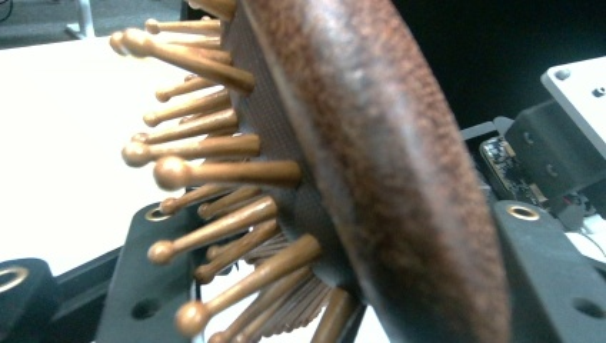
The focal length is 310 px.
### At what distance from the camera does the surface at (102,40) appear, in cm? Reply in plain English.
In camera coordinates, the surface at (102,40) has a depth of 42.1 centimeters.

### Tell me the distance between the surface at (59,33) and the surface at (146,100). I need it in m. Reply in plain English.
Taking depth into account, the surface at (59,33) and the surface at (146,100) are 1.611 meters apart.

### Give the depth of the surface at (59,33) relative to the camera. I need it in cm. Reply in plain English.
From the viewpoint of this photo, the surface at (59,33) is 147.5 centimeters away.

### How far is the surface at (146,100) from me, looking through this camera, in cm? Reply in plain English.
The surface at (146,100) appears at a camera distance of 34.8 centimeters.

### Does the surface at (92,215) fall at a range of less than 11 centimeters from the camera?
nope

